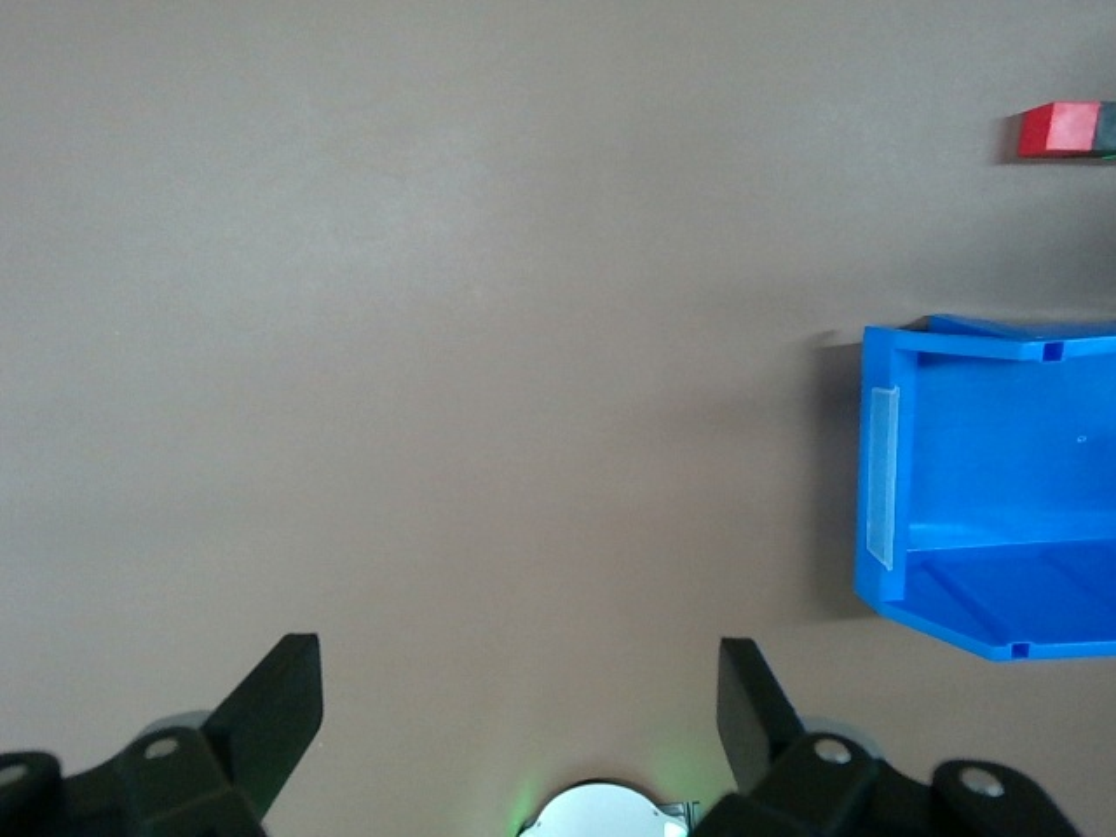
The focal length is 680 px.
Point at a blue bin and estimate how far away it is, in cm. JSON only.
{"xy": [986, 527], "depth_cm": 60.8}
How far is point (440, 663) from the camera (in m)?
0.667
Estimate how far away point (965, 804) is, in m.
0.092
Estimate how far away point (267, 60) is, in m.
0.535
